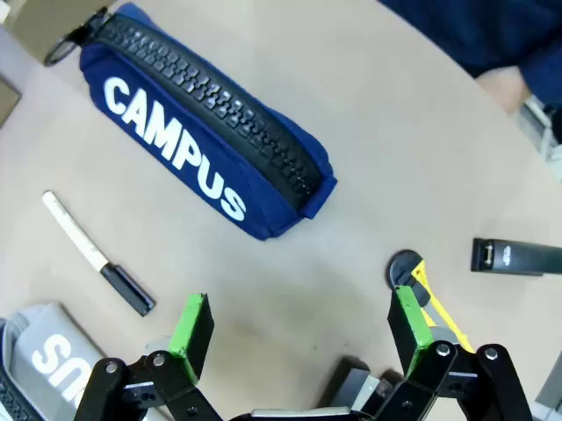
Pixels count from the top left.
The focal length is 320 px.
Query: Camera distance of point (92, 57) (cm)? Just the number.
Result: 18.3
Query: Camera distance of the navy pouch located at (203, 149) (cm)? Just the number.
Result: 20.0
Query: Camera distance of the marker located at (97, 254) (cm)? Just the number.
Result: 22.7
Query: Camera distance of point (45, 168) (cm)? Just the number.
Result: 23.0
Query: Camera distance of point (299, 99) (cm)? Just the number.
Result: 26.3
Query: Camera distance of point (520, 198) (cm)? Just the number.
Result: 28.4
